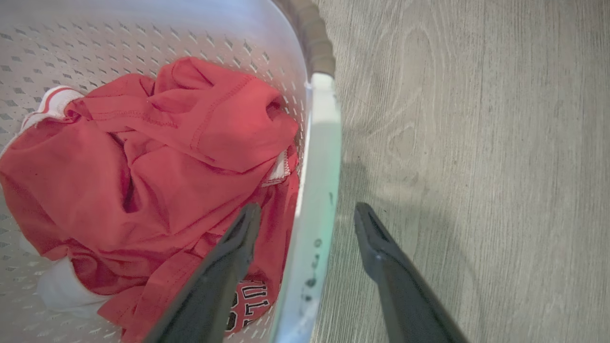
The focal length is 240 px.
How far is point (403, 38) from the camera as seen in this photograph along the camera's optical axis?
25.6 centimetres

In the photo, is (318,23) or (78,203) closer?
(318,23)

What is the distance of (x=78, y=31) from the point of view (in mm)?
159

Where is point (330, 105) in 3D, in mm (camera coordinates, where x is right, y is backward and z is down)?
(10, -81, -23)

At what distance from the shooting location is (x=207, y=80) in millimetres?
170

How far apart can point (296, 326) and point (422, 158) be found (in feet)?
0.707

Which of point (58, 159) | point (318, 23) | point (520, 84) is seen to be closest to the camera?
point (318, 23)

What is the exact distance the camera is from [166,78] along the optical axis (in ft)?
0.585

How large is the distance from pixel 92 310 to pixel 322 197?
0.219m

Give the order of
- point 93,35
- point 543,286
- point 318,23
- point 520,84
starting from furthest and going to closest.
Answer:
point 520,84, point 543,286, point 93,35, point 318,23

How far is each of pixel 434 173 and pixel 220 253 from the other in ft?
0.745

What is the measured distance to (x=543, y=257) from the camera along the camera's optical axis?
0.712ft

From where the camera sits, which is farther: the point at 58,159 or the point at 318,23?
the point at 58,159

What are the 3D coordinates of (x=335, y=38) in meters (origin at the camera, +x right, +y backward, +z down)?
(0.037, -0.262, -0.149)

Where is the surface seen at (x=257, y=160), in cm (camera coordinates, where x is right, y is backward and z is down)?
(-3.3, -17.1, -0.7)

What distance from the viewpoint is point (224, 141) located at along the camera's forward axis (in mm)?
162

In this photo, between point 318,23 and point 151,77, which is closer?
point 318,23

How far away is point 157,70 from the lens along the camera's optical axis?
0.618ft

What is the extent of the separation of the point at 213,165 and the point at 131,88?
0.324ft

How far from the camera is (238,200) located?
18.2 cm

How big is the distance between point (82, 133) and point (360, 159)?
251 mm

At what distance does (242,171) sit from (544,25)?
37.0 centimetres

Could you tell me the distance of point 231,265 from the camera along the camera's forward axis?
3.00 inches
